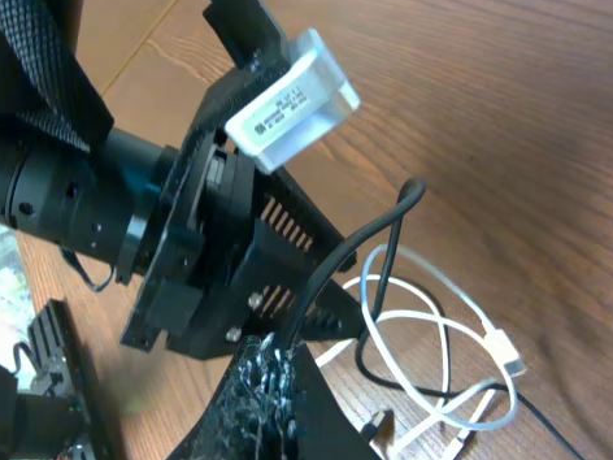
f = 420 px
Tell me the depth offset from point 57,242 to point 485,246. Roughly is fine. -> approximately 17 centimetres
Tell me the distance from the viewpoint to point 288,230. Roughly is fine. -> approximately 21 centimetres
Tell me which of point 516,122 and point 491,373 sits nearer to the lens. -> point 491,373
How far away does point 169,278 sit from the point where this was shot? Roughly is fine. -> approximately 14 centimetres
please estimate depth for point 218,286
Roughly is fine. -> approximately 16 centimetres
